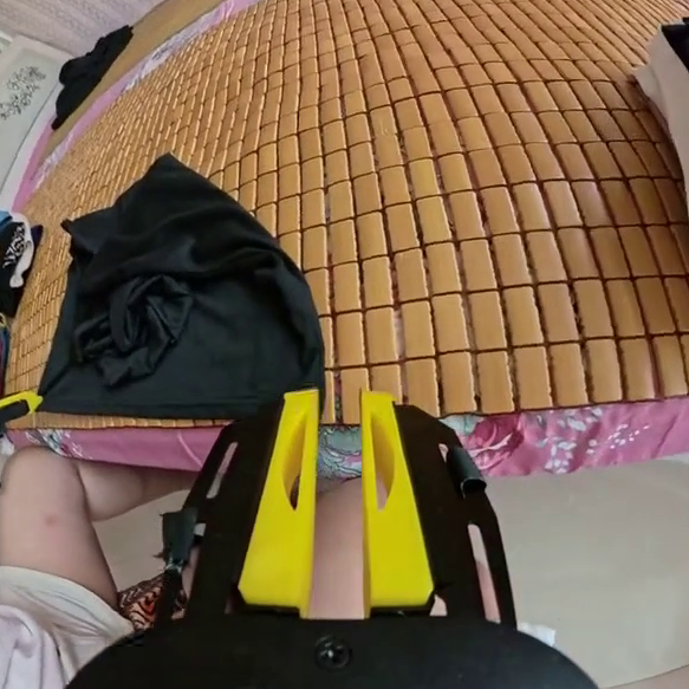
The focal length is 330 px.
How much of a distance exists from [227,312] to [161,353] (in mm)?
76

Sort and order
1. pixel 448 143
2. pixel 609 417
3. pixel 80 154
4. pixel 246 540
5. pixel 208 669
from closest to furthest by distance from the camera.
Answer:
pixel 208 669 → pixel 246 540 → pixel 609 417 → pixel 448 143 → pixel 80 154

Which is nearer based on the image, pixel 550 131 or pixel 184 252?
pixel 550 131

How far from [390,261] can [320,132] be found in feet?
0.50

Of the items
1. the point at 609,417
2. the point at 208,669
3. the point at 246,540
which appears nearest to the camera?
the point at 208,669

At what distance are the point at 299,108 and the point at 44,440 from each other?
0.60m

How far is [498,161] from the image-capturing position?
0.20 m

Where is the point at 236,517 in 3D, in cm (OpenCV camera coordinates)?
(-2.5, 3.9, 6.7)

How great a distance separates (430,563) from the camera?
5.8cm

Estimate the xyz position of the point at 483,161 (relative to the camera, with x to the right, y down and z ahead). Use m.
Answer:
(0.096, -0.130, 0.207)

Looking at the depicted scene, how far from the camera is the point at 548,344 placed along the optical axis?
172 mm

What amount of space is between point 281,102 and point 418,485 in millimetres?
379

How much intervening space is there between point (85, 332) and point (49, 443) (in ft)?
0.90

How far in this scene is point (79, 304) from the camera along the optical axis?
34.7cm

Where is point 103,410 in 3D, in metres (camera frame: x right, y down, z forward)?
(-0.255, 0.062, 0.293)

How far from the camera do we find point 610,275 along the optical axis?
0.16 metres

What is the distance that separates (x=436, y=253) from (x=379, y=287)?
0.04m

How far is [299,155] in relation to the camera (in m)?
0.27

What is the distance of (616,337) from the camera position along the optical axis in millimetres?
157

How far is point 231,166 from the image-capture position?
0.993 feet

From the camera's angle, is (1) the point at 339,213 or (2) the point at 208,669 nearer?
(2) the point at 208,669

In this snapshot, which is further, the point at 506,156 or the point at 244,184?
the point at 244,184

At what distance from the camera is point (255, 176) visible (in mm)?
284
